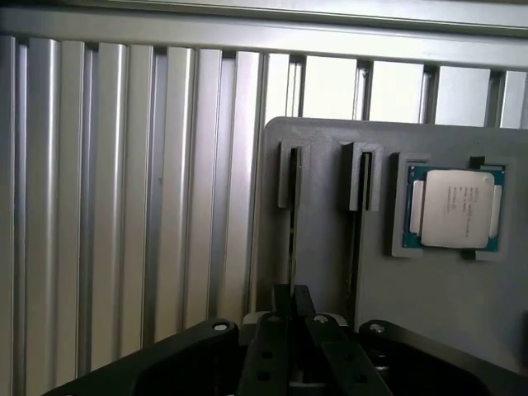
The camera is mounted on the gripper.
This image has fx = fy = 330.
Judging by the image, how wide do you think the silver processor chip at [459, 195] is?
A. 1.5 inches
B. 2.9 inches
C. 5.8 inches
A. 1.5 inches
